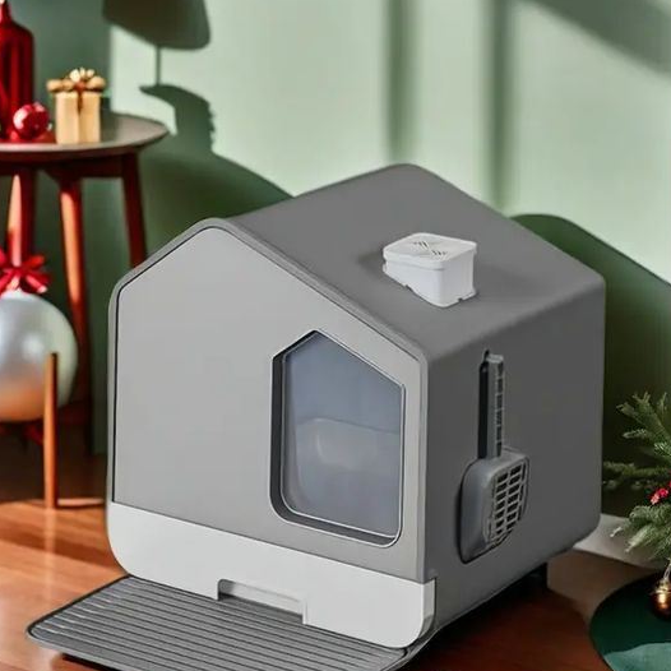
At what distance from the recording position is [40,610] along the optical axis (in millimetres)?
4538

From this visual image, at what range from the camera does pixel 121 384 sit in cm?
451

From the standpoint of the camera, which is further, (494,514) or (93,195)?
(93,195)

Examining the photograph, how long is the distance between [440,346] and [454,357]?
3cm

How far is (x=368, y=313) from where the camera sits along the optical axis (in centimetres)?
408

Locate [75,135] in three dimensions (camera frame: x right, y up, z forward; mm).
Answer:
(-444, 342, 5317)

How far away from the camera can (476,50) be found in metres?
5.03

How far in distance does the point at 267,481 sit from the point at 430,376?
398 mm

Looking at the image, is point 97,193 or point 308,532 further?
point 97,193

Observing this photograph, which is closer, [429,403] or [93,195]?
[429,403]

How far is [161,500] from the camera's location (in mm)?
4497

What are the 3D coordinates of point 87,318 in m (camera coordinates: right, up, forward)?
(-0.44, 0.03, 5.57)

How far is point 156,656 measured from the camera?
4.20 metres

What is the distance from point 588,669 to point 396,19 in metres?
1.34

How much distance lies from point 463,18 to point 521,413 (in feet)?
3.07

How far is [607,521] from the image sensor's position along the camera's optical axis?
500cm

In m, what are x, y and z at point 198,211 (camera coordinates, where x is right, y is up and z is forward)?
(-0.25, 0.23, 5.66)

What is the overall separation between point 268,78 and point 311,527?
1394mm

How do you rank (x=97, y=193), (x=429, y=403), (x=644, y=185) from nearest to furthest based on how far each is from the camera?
(x=429, y=403) → (x=644, y=185) → (x=97, y=193)

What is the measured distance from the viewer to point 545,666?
4.30m

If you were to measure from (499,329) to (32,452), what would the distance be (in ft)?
5.65

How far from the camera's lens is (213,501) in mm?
4395

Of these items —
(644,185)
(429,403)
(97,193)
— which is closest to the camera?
(429,403)
